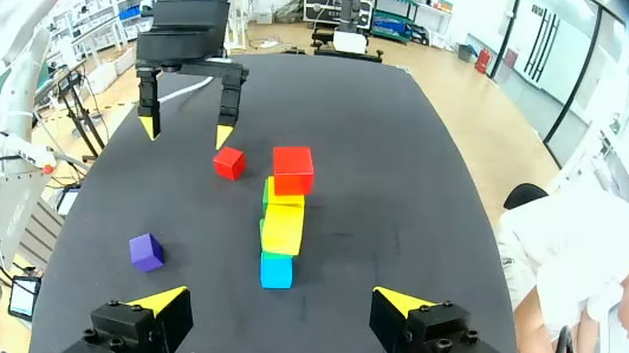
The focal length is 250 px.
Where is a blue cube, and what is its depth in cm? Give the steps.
Location: (276, 272)
Edge pixels: (260, 270), (292, 270)
Size in pixels = 292 - 260 = 32 px
Actual size ≈ 3.1 cm
Distance = focal length * actual size / size in pixels = 250 * 3.1 / 32 = 24.2 cm
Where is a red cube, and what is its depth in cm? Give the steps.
Location: (294, 168)
Edge pixels: (292, 147), (294, 193)
Size in pixels = sqrt((294 - 292)^2 + (193 - 147)^2) = 46 px
Actual size ≈ 3.8 cm
Distance = focal length * actual size / size in pixels = 250 * 3.8 / 46 = 20.7 cm
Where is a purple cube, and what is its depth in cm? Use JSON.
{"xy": [147, 256], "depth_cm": 23.2}
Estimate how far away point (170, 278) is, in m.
0.251
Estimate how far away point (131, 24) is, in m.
2.786
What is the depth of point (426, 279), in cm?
25.7
